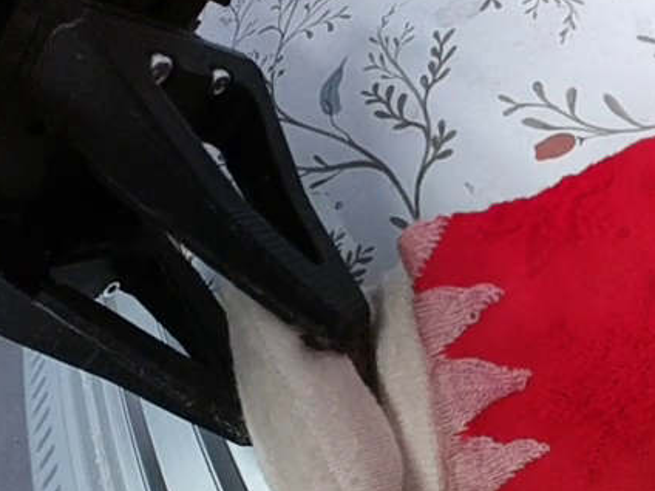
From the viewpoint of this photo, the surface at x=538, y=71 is 12.6 centimetres away.
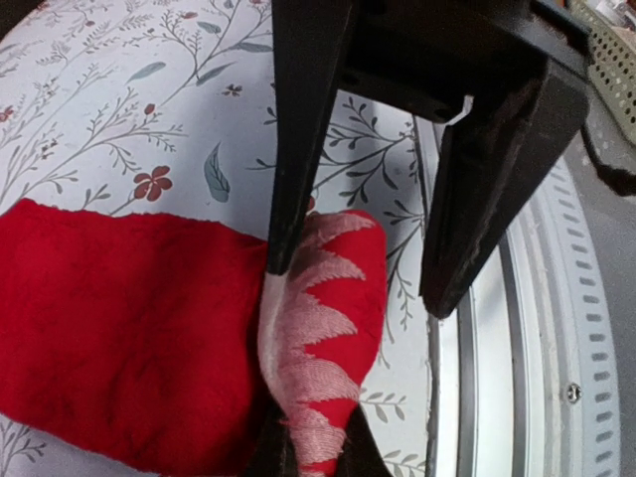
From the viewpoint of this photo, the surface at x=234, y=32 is 19.4 centimetres away.
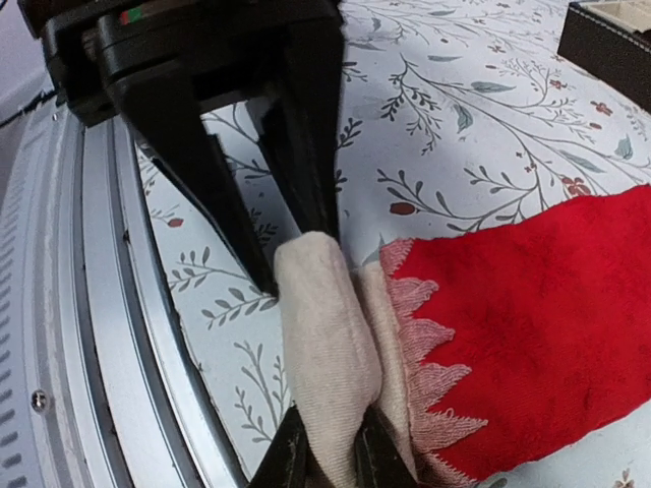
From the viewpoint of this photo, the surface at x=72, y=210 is 17.1 centimetres away.
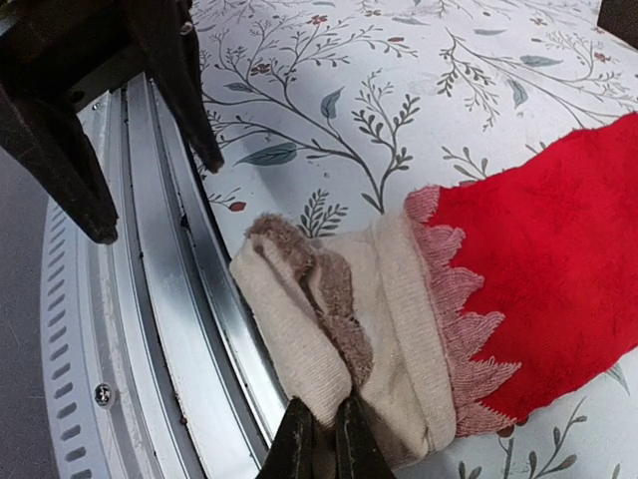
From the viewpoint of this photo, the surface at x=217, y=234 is 15.0 centimetres away.
